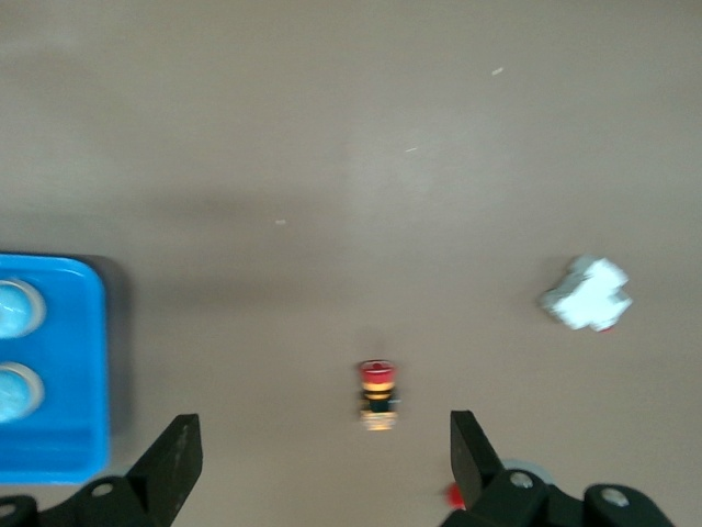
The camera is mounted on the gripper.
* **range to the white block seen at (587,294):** 48.4 cm
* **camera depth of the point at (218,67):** 44.8 cm
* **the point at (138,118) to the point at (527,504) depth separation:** 35.6 cm
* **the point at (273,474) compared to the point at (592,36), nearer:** the point at (592,36)
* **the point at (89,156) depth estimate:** 45.5 cm
